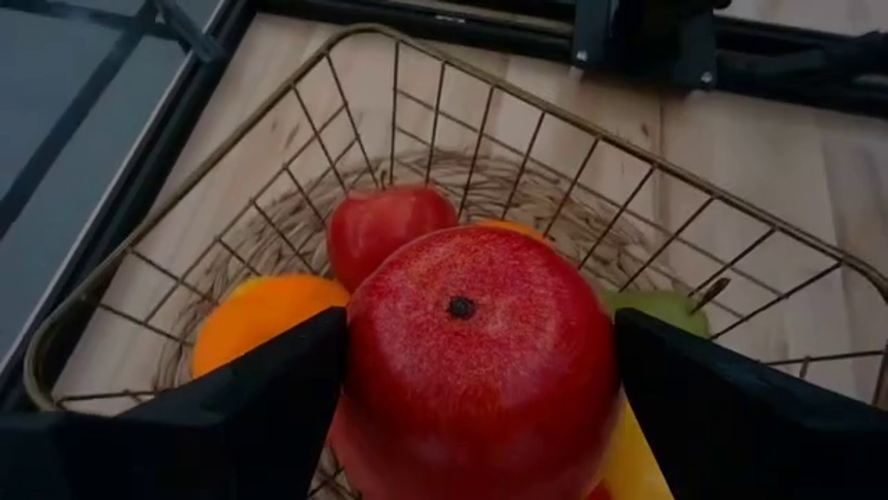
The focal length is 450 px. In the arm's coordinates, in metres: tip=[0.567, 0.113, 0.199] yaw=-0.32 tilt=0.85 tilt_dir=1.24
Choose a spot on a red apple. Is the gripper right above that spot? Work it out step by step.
Red apple: at (476, 364)
Where the gripper would land: (488, 332)
Error right in the picture: about -0.004 m
Error up in the picture: about -0.013 m
Picture right, in the arm's axes = (cos(yaw), sin(yaw)) = (cos(-0.32), sin(-0.32)) = (0.949, -0.315)
Picture up, in the arm's axes = (-sin(yaw), cos(yaw)) = (0.315, 0.949)
Move = error right * picture right + error up * picture up = -0.004 * (0.949, -0.315) + (-0.013) * (0.315, 0.949) = (-0.008, -0.011) m
New position = tip + move = (0.567, 0.113) + (-0.008, -0.011) = (0.559, 0.102) m
Length of the move = sqrt((-0.008)^2 + (-0.011)^2) = 0.014 m
Lined up (within 0.02 m)? 0.014 < 0.02, so yes
